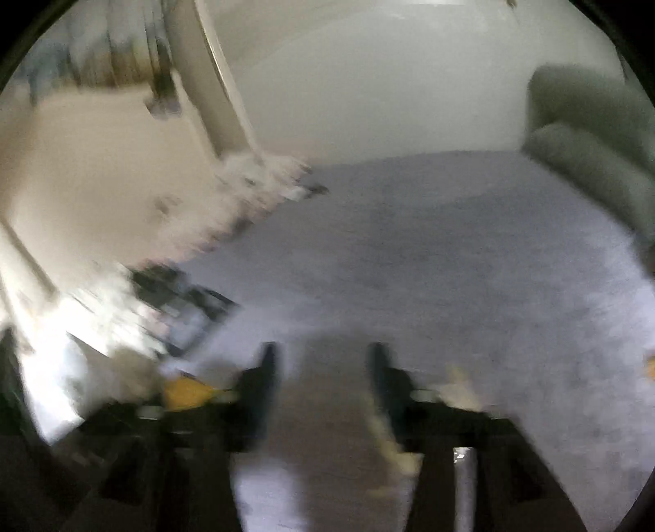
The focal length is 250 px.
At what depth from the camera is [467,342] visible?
233mm

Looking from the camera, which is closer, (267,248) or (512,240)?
(512,240)

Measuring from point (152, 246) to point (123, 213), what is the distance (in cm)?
16.0

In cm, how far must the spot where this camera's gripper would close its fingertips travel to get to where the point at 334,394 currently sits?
13.4

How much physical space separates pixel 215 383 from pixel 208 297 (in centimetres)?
20.2

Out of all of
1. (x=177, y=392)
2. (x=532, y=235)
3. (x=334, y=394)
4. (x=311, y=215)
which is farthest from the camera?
(x=311, y=215)

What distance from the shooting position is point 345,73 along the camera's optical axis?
69.1 centimetres

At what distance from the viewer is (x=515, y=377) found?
0.591 feet

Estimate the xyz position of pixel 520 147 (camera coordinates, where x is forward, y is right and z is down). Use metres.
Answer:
(0.646, 0.761, -0.529)

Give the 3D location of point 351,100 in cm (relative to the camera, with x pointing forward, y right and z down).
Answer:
(76.7, 10.5, -68.9)

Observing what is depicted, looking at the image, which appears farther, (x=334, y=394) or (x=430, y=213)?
(x=430, y=213)

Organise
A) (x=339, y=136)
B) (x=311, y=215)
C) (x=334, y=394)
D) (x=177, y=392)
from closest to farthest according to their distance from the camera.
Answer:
(x=177, y=392)
(x=334, y=394)
(x=311, y=215)
(x=339, y=136)

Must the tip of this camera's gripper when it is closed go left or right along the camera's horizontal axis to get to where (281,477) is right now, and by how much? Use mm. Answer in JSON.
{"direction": "left", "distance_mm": 40}

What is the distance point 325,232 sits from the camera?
51.4 cm

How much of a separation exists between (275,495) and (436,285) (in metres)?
0.306

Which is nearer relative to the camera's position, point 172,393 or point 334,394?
point 172,393

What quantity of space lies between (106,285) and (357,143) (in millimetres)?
969

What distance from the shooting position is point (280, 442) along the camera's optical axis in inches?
8.34

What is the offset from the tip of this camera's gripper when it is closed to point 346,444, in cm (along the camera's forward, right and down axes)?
(6.5, 1.9, 10.9)

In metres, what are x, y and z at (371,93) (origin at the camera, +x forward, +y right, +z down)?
(0.727, 0.175, -0.700)

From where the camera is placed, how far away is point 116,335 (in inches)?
14.44

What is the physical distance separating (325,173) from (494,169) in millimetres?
614

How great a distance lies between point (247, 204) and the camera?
0.685 m

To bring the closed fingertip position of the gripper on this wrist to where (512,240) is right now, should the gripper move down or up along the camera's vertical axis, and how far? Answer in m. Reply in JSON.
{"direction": "up", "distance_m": 0.106}

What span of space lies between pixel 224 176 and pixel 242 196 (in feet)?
0.758

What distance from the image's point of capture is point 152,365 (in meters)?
0.353

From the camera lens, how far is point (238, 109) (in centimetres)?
87.7
